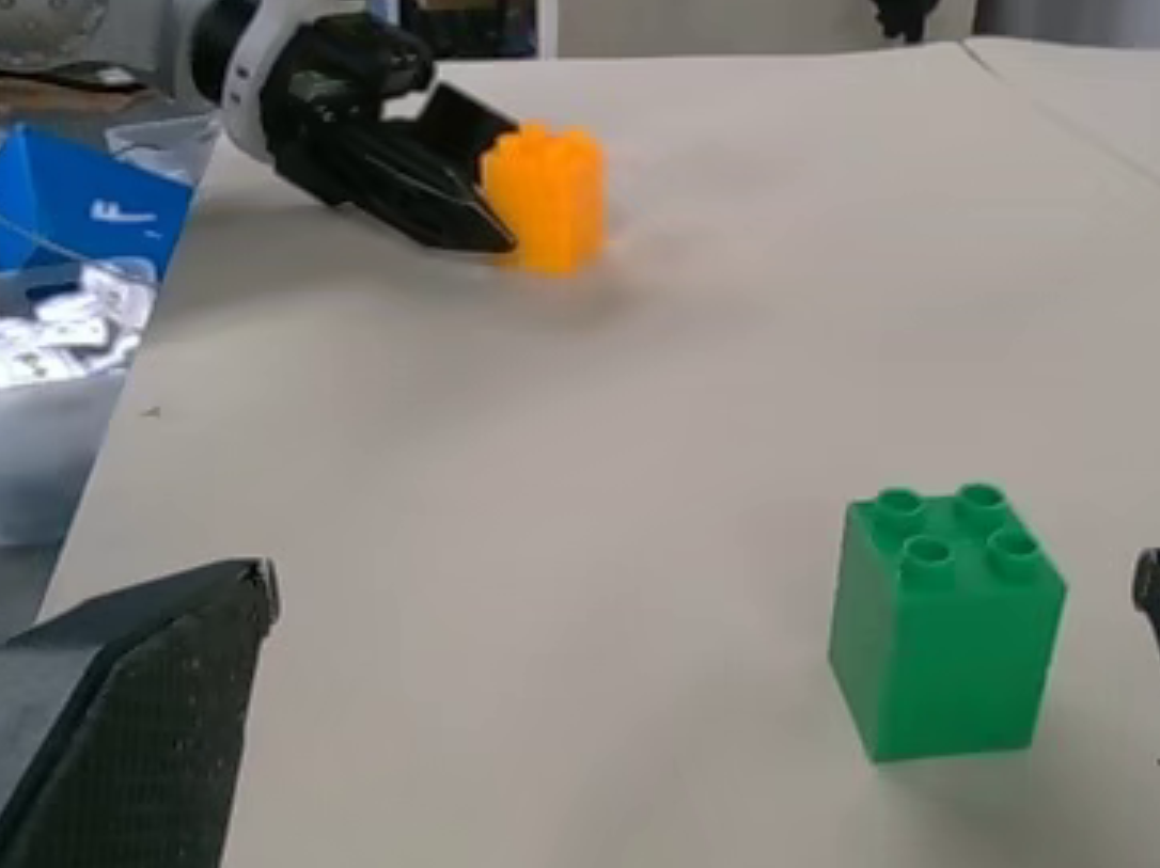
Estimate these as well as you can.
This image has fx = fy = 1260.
**Question:** Suppose the camera were aimed squarely at the orange-yellow cube at (x=539, y=177). Which way, right or left, should it pan to center the green cube at (x=946, y=616)?
**Answer:** right

**Question:** If a crop box centered on the green cube at (x=946, y=616) were slid until it was centered on the orange-yellow cube at (x=539, y=177), would it slide right or left?
**Answer:** left

**Question:** Does reaching the green cube at (x=946, y=616) with the camera take a longer move than reaching the orange-yellow cube at (x=539, y=177)?
**Answer:** no

**Question:** With +z pointing forward from the camera, does the green cube at (x=946, y=616) have the lesser z coordinate compared with the orange-yellow cube at (x=539, y=177)?
**Answer:** yes

**Question:** Sweeping a ruler's edge top-to-bottom across the picture, which object does it meet first, the green cube at (x=946, y=616) or the orange-yellow cube at (x=539, y=177)?
**Answer:** the orange-yellow cube

**Question:** Cropping away the lower part of the picture bit by bit, which of the green cube at (x=946, y=616) or the orange-yellow cube at (x=539, y=177) is the last to remain?
**Answer:** the orange-yellow cube

